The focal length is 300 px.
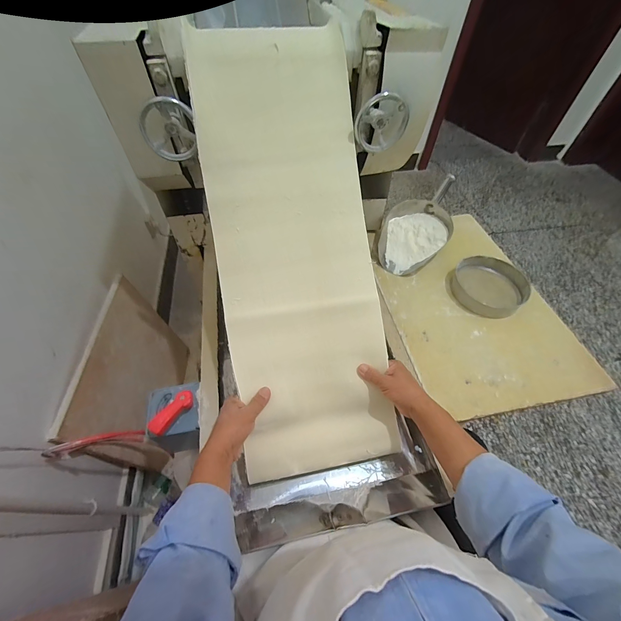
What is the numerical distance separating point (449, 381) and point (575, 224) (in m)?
1.954

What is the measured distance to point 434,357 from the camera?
25.16 inches

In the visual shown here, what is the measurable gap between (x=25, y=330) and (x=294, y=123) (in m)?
0.682

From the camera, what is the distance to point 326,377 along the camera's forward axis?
0.521 metres

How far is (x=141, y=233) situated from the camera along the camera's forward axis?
4.007 ft

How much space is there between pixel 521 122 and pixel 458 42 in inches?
33.08

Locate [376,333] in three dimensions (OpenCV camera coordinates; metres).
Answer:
(0.114, 0.040, 0.515)

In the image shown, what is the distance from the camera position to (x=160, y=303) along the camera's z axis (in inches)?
50.48

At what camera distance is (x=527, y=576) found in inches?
11.24

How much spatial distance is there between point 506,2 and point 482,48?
9.00 inches

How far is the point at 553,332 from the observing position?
0.683 metres

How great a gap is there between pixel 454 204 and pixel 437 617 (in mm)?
2186

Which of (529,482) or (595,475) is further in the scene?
(595,475)

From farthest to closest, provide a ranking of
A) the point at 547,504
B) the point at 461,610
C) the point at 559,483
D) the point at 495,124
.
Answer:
the point at 495,124 > the point at 559,483 > the point at 547,504 > the point at 461,610

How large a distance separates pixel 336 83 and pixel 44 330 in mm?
781

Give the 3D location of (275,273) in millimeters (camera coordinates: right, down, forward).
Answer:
(-60, -65, 517)

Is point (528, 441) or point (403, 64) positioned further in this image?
point (528, 441)

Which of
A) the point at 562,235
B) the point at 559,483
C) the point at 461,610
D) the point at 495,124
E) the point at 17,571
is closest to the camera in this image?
the point at 461,610

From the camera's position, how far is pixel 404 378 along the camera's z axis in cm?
48.3

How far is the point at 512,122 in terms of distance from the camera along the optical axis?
2.165 m

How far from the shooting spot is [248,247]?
20.04 inches

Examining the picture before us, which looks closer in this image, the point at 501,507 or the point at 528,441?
the point at 501,507

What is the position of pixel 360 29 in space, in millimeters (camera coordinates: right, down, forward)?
(82, -459, 486)
